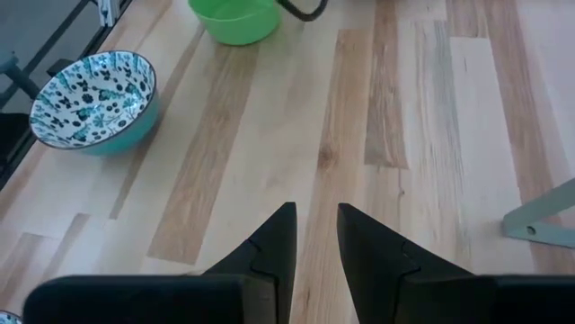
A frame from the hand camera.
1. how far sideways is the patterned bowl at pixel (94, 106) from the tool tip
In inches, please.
left: 8.9 inches
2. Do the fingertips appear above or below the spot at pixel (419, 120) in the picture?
below
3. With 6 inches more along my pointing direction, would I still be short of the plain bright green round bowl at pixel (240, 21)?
yes
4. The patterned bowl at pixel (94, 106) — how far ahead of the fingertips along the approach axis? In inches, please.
~8.8 inches
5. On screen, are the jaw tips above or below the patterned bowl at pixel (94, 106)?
below
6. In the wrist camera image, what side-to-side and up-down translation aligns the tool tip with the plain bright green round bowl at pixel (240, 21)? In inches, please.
left: 2.6 inches; up: 3.6 inches
